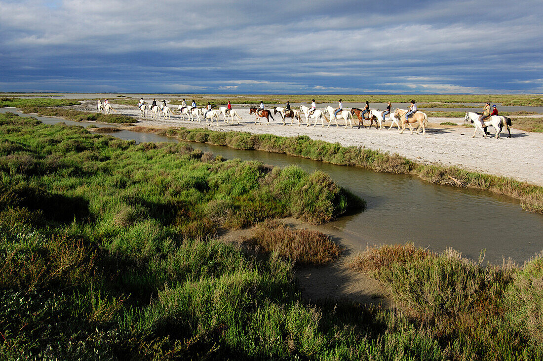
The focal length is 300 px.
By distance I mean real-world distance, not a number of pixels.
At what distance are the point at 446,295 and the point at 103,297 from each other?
13.8ft

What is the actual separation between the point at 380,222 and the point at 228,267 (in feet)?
15.6

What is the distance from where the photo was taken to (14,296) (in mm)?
2609

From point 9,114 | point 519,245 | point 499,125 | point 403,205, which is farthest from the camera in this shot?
point 9,114

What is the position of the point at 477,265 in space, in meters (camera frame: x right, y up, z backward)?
(3.15, -1.30, -4.53)

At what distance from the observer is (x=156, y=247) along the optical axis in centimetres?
480

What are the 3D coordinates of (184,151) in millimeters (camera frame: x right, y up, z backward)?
(-4486, 1500, -15211)

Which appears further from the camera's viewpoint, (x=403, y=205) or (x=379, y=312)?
(x=403, y=205)

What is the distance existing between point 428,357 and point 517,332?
4.26 feet

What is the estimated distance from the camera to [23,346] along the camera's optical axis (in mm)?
2131

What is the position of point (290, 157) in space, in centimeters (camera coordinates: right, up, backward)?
(111, 133, -1730)

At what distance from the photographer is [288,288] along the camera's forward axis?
4.09 metres

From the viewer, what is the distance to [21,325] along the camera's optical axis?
95.2 inches

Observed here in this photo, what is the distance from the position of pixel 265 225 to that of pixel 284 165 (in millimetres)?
8150

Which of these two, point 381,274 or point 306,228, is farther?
point 306,228

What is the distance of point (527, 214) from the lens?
8.19 metres

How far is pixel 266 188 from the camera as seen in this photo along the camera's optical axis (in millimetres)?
9078

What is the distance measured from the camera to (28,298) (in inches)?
112

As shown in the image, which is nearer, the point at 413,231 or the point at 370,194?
the point at 413,231

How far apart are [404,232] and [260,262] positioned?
397 centimetres

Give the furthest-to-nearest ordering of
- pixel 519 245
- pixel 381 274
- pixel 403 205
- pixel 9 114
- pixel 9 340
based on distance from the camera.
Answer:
pixel 9 114 > pixel 403 205 > pixel 519 245 > pixel 381 274 > pixel 9 340

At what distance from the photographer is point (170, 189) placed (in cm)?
848

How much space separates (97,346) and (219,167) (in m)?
9.18
